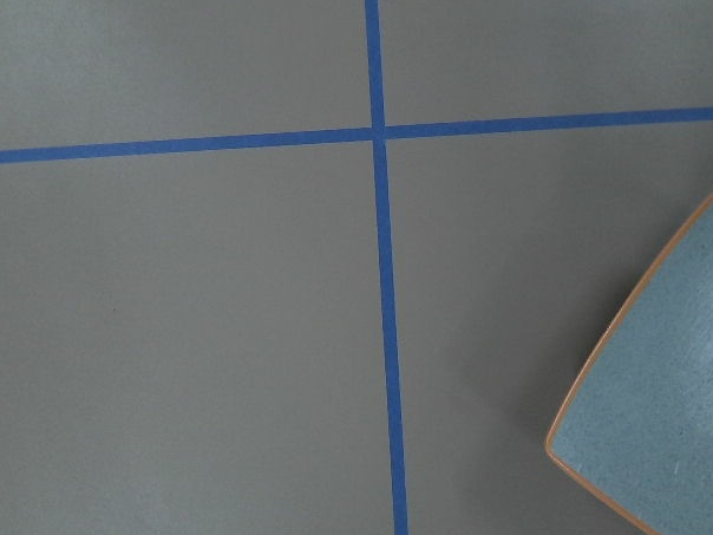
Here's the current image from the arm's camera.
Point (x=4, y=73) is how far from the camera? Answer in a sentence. The depth is 43.3 cm.
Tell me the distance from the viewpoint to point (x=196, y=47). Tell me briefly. Estimated at 43.0 cm.
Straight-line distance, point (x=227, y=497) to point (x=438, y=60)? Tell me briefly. About 37.0 cm apart.
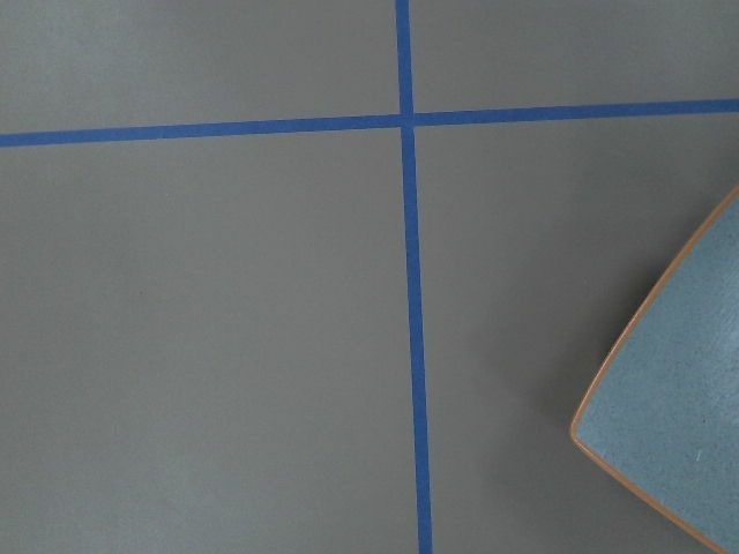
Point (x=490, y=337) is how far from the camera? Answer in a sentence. The depth is 40.6 cm.
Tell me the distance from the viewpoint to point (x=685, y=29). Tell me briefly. Estimated at 40.5 cm.
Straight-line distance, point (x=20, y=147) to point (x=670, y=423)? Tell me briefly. About 51.7 cm apart.
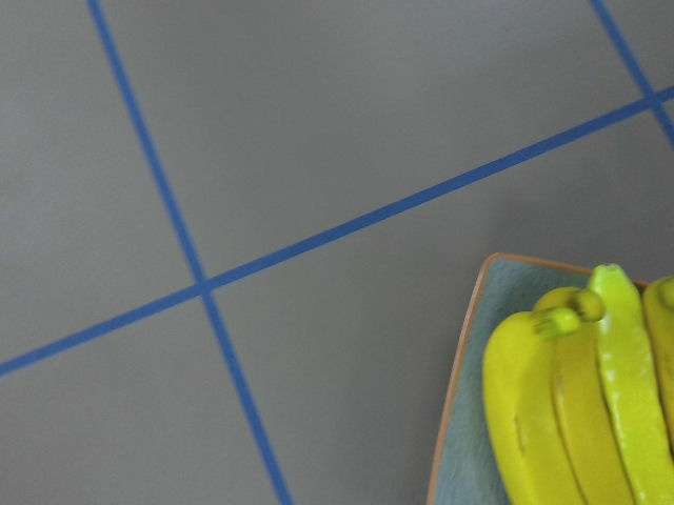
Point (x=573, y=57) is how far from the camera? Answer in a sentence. The depth is 40.1 cm.
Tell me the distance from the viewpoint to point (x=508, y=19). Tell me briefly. Estimated at 40.6 cm.
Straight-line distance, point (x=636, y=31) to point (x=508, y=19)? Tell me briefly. About 10.5 cm apart.
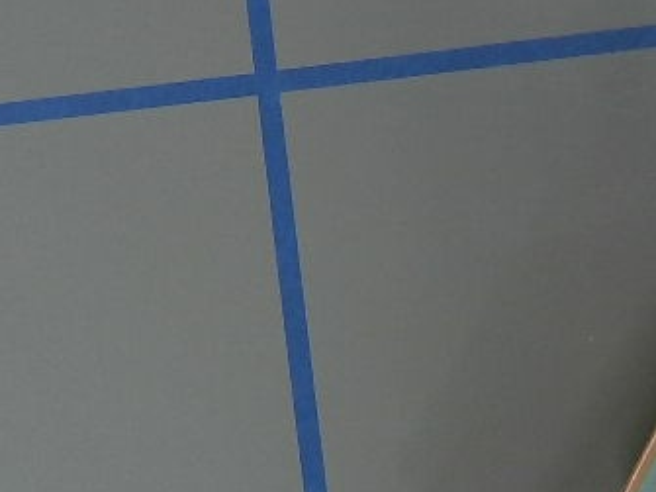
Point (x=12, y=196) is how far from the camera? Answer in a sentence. The depth is 40.4 cm.
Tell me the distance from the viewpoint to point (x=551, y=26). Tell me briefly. Estimated at 41.2 cm.
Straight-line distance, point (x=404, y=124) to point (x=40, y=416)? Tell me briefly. About 20.9 cm apart.
